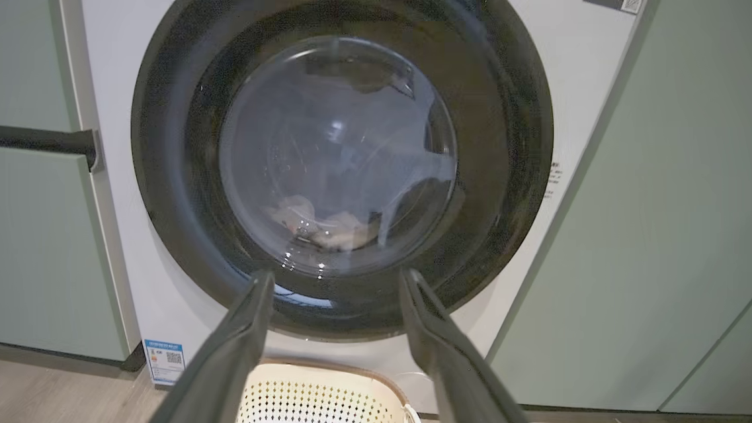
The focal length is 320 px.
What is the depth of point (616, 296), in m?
0.475
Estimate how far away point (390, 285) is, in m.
0.440
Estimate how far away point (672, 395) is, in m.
0.604
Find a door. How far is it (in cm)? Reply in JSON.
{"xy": [180, 199], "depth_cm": 38.2}
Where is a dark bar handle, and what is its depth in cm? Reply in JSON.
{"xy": [2, 135], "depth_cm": 38.9}
